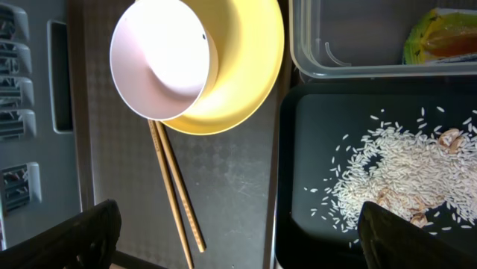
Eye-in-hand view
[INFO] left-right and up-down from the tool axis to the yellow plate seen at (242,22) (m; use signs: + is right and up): [0.005, 0.071]
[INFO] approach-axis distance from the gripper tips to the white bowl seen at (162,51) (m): 0.226
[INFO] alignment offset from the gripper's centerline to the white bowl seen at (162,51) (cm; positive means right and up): [-8.8, 4.1]
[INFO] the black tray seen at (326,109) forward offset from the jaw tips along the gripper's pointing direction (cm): 15.4
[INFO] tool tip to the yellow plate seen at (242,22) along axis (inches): 8.0
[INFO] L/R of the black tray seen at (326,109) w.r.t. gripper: right
